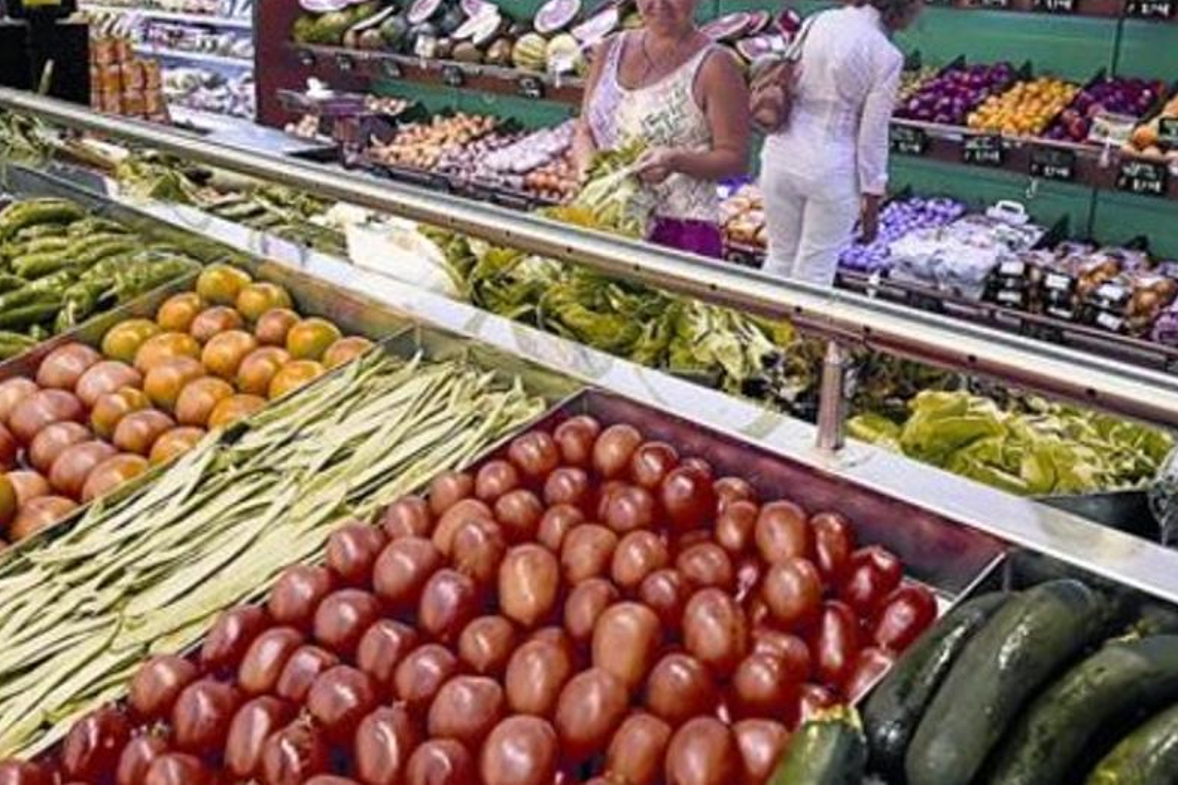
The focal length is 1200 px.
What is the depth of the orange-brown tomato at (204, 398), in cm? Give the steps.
Endpoints: (220, 379), (182, 423)
Physical span ≈ 10.4 cm
Span in the image = √((220 − 182)² + (423 − 379)²) = 58 px
Depth = focal length × physical span ÷ span in the image = 1200 × 10.4 ÷ 58 = 215.2 cm
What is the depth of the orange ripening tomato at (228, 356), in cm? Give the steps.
Endpoints: (243, 330), (208, 372)
Physical span ≈ 10.3 cm
Span in the image = √((243 − 208)² + (372 − 330)²) = 55 px
Depth = focal length × physical span ÷ span in the image = 1200 × 10.3 ÷ 55 = 224.7 cm
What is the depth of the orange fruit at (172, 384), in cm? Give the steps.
Endpoints: (152, 402), (196, 360)
Physical span ≈ 11.2 cm
Span in the image = √((196 − 152)² + (402 − 360)²) = 61 px
Depth = focal length × physical span ÷ span in the image = 1200 × 11.2 ÷ 61 = 220.3 cm
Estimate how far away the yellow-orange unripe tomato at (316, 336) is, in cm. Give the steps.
Endpoints: (285, 337), (340, 337)
Physical span ≈ 10.3 cm
Span in the image = 340 − 285 = 55 px
Depth = focal length × physical span ÷ span in the image = 1200 × 10.3 ÷ 55 = 224.7 cm
